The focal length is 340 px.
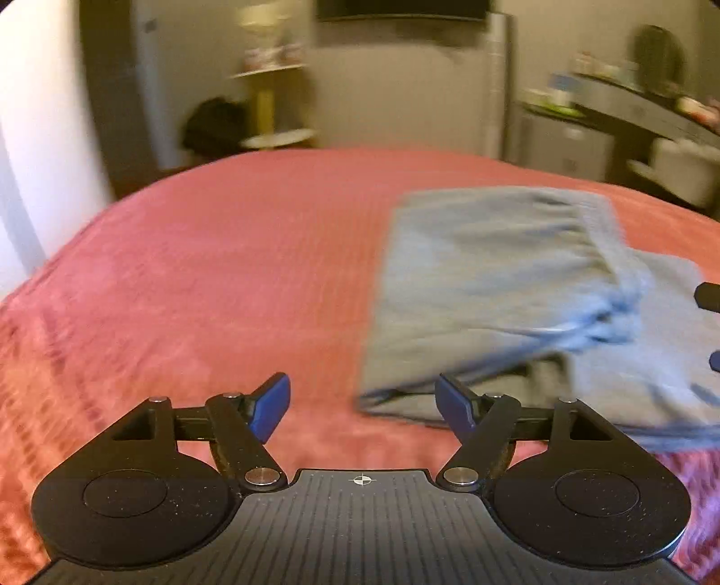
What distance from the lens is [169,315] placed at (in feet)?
1.042

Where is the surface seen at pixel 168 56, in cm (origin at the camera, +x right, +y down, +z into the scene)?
(-136.2, -165.2, 155.8)

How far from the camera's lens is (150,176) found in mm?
2168

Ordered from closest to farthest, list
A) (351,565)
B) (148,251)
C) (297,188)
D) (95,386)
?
(351,565), (95,386), (148,251), (297,188)

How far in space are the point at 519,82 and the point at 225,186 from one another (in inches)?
66.52

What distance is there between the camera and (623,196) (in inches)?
21.66

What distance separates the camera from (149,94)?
5.723ft

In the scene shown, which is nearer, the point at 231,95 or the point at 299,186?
the point at 299,186

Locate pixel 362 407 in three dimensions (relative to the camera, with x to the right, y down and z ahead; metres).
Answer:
(-0.002, 0.082, 0.238)

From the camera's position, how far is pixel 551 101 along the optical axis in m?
1.398

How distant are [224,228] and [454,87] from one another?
1.700 meters

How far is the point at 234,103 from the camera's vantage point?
5.624ft

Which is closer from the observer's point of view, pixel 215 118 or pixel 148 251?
pixel 148 251

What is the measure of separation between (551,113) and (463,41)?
62.9 cm

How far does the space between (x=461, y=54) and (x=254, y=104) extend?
3.822 ft

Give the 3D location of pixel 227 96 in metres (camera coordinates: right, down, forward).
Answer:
(-0.884, -1.278, 1.740)

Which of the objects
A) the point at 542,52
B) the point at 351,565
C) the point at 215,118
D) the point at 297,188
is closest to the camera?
the point at 351,565

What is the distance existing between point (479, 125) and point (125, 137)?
8.329ft

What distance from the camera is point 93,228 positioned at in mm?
561

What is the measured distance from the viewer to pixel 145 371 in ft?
0.857

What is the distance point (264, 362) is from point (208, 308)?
10.4 cm

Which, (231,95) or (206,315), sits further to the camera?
(231,95)

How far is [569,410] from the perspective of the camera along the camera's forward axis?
7.9 cm
